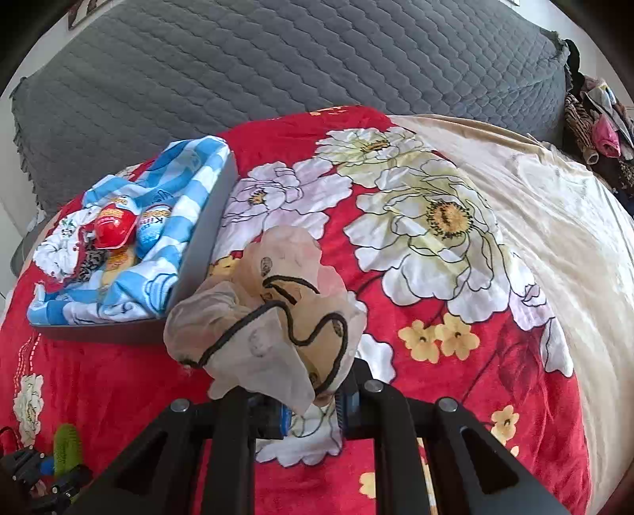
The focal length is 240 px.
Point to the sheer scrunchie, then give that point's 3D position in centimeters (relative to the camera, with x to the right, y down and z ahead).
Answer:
(270, 321), at (-1.5, 1.4, 7.6)

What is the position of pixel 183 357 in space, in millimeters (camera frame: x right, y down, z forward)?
(-52, 32, 82)

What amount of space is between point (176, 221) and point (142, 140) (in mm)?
506

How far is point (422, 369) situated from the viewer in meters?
0.119

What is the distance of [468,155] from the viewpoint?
31.3 centimetres

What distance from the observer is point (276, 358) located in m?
0.075

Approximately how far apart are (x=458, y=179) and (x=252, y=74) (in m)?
0.486

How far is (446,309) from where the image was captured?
5.25 inches

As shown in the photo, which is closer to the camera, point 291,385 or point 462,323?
point 291,385

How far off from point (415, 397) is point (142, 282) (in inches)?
6.53

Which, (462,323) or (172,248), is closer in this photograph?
(462,323)

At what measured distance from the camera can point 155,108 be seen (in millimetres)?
374

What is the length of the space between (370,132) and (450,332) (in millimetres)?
282

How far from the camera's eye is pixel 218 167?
0.214 m

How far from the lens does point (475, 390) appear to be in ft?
0.342

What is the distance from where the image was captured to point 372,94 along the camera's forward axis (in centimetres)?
44.7

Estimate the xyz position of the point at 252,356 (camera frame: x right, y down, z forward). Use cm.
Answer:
(-2.1, 2.6, 7.5)

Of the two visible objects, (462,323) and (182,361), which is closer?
(182,361)
